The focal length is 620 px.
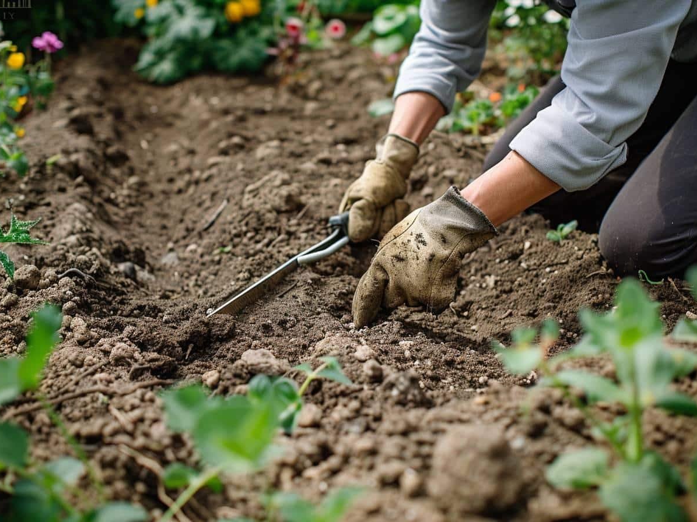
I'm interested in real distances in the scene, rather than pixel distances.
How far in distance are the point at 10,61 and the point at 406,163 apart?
1.83 m

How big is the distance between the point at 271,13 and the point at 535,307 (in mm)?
2686

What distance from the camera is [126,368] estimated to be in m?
1.44

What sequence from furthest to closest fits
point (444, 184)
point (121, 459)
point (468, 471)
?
1. point (444, 184)
2. point (121, 459)
3. point (468, 471)

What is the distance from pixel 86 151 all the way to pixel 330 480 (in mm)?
2150

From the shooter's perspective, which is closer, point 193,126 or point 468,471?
point 468,471

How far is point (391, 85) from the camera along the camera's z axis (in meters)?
3.35

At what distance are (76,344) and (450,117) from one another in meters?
1.94

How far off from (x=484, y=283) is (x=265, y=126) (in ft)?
4.99

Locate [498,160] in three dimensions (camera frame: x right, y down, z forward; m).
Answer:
(0.55, -0.37, 2.30)

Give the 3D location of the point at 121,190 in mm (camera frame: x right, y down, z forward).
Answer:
(-981, -306, 2678)

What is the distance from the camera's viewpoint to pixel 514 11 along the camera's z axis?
2.98 meters

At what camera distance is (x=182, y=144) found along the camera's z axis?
10.1ft

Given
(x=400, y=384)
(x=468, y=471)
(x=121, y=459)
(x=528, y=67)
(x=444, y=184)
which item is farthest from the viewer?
(x=528, y=67)

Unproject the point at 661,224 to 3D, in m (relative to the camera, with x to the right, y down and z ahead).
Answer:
(0.92, -0.11, 1.84)

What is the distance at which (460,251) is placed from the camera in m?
1.68

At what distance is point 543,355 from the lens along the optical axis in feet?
5.44

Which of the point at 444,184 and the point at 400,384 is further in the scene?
the point at 444,184

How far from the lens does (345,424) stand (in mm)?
1176

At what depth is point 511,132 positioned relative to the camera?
7.61 ft

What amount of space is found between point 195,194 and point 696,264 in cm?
190

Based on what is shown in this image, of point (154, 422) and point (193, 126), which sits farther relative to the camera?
point (193, 126)

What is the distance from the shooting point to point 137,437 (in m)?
1.10
